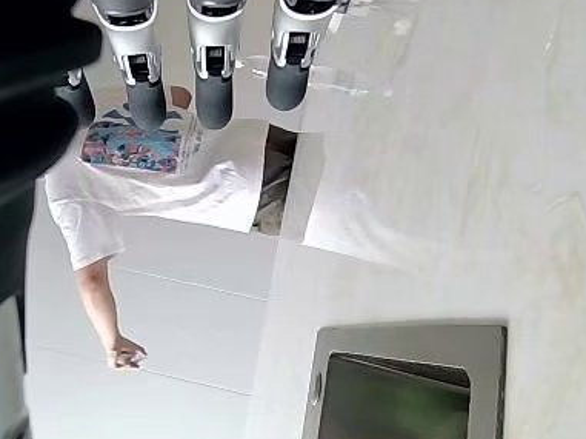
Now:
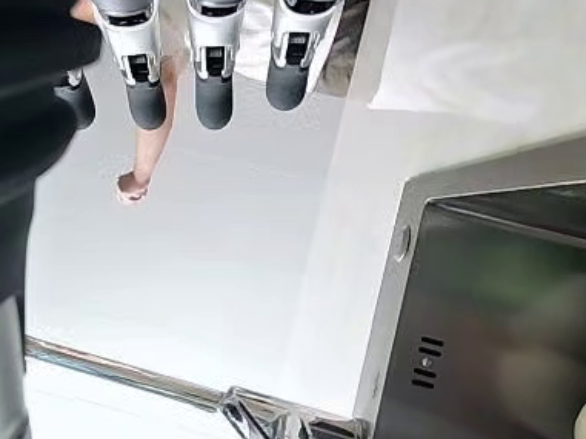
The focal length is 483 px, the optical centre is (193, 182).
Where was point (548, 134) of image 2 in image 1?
[392, 310]
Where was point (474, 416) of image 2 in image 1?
out of view
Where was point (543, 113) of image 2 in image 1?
[390, 292]
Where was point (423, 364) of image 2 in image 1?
out of view
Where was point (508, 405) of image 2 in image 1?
out of view
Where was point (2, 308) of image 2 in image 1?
on the gripper
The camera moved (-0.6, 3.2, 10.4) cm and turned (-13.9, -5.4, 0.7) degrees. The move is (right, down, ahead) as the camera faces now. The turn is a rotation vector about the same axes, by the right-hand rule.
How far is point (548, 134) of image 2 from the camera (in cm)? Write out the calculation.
Same point in image 1: (392, 310)
Lens distortion: small
With the camera's turn undone = (392, 310) rotated by (13.9, 5.4, -0.7) degrees = (441, 190)
Parallax in x = 441 - 548 = -107 px
Pixels from centre = 441 - 193 = 248 px
Depth = (focal length * move right - pixels from centre * move ahead) / parallax = (483 * (-0.6) - 248 * 10.4) / (-107) = (-289.8 - 2579.2) / (-107) = -2869 / (-107) = 26.8 cm
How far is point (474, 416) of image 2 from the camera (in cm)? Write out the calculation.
Same point in image 1: out of view, so can't triangulate
Depth: about 41.6 cm
